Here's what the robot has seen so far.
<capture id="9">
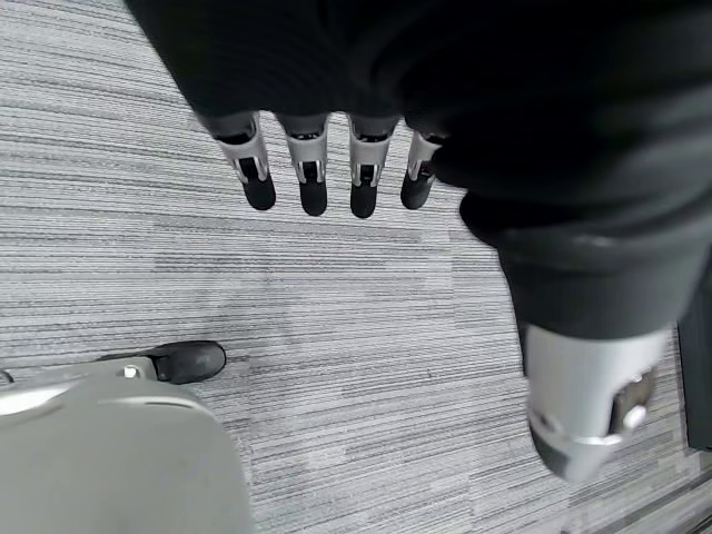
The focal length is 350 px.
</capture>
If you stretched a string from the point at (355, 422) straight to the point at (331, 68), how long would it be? around 686 mm
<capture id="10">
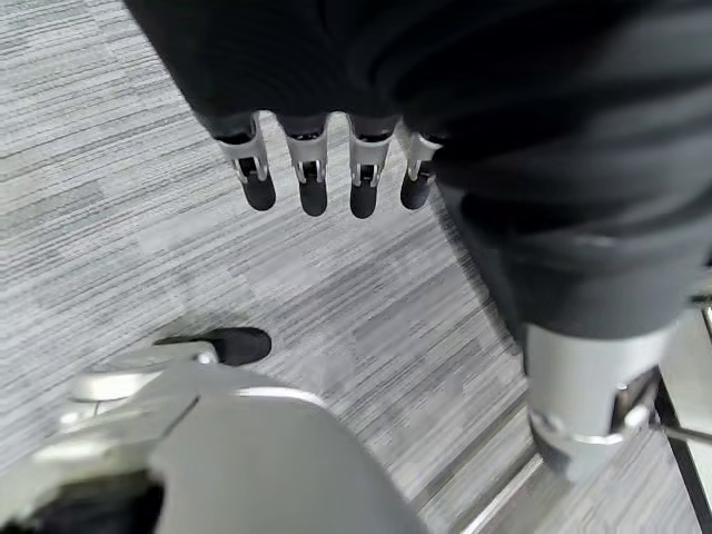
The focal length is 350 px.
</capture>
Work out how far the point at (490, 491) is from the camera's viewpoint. around 795 mm
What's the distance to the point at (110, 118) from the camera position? around 555 mm
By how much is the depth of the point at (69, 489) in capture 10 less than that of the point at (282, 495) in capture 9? 502 mm
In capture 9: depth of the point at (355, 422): around 676 mm
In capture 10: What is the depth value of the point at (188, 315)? around 576 mm
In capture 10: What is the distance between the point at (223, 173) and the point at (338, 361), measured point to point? around 399 mm
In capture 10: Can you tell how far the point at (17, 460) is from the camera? around 481 mm
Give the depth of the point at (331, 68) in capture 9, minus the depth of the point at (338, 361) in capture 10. -611 mm
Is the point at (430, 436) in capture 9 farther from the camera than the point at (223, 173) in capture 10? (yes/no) yes
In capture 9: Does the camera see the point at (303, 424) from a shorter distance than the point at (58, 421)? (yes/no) no
